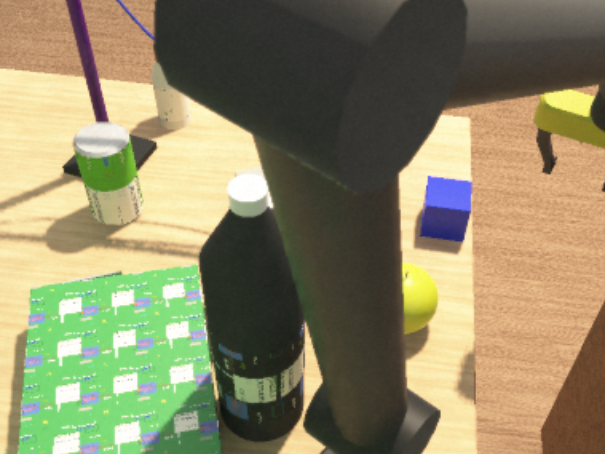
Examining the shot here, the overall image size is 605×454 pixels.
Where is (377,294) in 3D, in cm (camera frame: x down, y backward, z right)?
(3.4, -36.4, 3.8)

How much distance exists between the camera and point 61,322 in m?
0.773

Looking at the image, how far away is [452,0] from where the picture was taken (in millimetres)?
239

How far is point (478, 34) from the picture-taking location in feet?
0.954

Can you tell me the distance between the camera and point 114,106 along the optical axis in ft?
3.695

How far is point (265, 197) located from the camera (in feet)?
1.780

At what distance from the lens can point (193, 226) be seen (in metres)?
0.950

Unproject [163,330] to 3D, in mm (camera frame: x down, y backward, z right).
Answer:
(108, -766, -145)

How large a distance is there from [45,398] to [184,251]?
266mm

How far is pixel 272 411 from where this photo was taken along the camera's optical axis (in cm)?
69.8

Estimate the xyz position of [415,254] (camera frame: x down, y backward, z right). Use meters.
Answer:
(0.036, -0.916, 0.145)

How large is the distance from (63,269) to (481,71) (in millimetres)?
710

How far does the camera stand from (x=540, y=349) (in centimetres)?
192.7

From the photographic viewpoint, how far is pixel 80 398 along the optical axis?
0.710 meters
